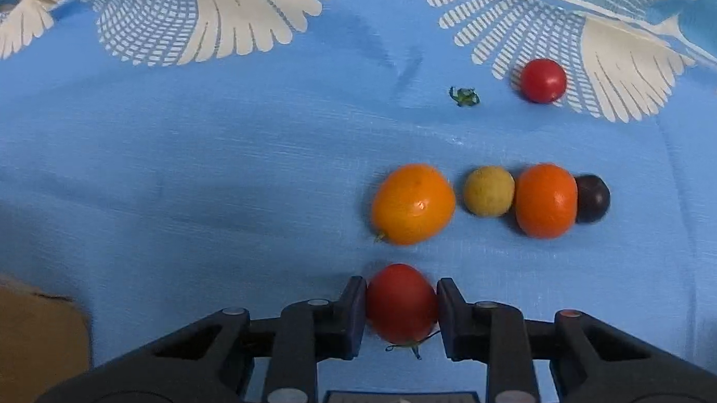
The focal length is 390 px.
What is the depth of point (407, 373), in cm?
16.4
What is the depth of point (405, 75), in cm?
23.1
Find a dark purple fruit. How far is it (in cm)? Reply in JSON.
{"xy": [594, 199], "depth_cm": 19.4}
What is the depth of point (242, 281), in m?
0.171
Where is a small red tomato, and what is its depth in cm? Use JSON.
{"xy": [542, 81], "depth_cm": 22.9}
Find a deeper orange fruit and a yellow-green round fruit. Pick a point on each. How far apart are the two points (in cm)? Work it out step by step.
Deeper orange fruit: at (546, 200), depth ≈ 18.2 cm
Yellow-green round fruit: at (488, 190), depth ≈ 19.3 cm
Offset in the image plane ≈ 2.8 cm
Depth offset = 19.3 - 18.2 = 1.1 cm
Distance = √(offset in the image plane² + depth offset²) = √(2.8² + 1.1²) = 3.0 cm
